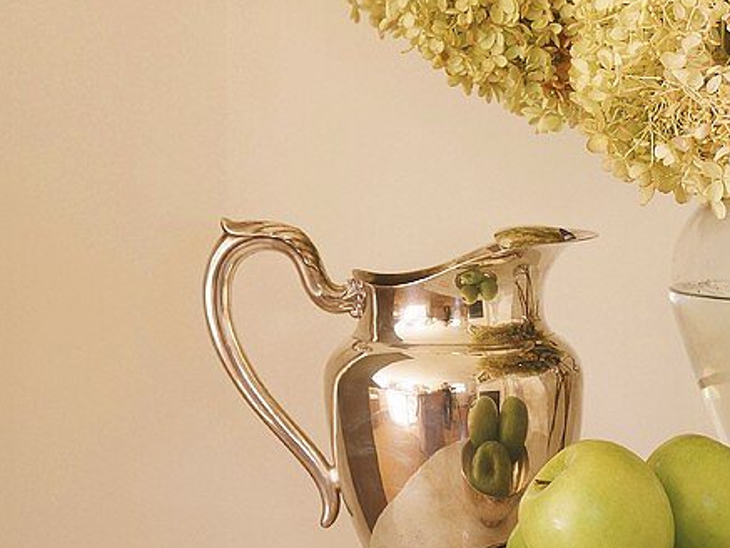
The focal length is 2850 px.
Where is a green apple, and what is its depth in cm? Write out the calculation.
Position in the image: (597, 515)
Edges: (527, 490), (670, 543)
Size in pixels = sqrt((670 - 527)^2 + (543 - 490)^2) = 153 px
Real size ≈ 7.2 cm
Distance from the camera = focal length * real size / size in pixels = 2850 * 7.2 / 153 = 134.1 cm
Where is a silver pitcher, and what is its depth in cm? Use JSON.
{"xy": [421, 415], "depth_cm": 148.3}
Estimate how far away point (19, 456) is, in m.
1.782
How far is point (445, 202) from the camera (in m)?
1.797
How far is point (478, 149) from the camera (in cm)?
180.0
